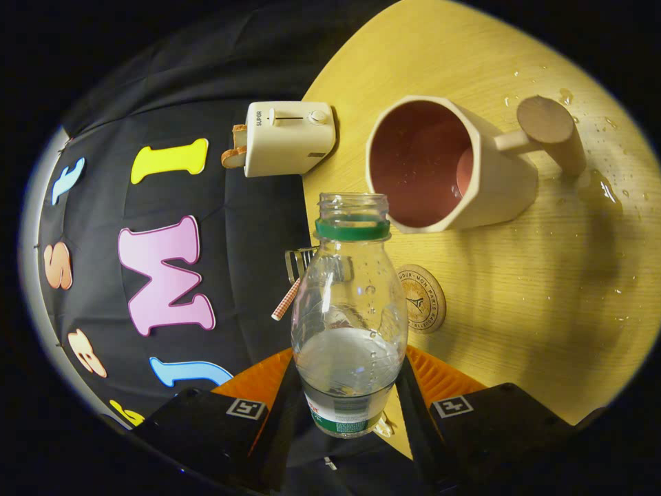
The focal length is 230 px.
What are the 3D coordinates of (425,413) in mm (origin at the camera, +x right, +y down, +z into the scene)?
(35, 74, 59)

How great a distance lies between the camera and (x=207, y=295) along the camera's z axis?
0.554m

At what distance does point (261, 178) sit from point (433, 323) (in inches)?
25.87

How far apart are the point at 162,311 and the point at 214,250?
27.0cm

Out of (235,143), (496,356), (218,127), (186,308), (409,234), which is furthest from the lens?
(218,127)

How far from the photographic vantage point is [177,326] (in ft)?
1.650

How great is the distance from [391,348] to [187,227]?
0.666m

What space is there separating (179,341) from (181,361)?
0.253 ft

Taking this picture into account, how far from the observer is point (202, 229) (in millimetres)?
580

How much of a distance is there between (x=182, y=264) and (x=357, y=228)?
0.635 meters

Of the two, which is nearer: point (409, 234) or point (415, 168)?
point (415, 168)

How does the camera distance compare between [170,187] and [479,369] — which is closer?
[479,369]

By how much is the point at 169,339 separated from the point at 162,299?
0.460 ft

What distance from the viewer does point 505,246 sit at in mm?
146

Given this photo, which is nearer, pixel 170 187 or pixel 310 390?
pixel 310 390

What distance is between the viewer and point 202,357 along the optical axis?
0.508m

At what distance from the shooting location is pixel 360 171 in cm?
33.6

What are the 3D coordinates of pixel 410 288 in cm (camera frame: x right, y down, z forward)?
(9.7, 5.7, 26.1)

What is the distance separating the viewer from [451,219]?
96 millimetres

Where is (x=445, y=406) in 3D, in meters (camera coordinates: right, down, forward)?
(0.042, 0.070, 0.056)

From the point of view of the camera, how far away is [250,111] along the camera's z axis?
1.012ft

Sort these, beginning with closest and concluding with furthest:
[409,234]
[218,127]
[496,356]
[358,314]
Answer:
[358,314]
[496,356]
[409,234]
[218,127]

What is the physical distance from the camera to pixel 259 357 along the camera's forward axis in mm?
570
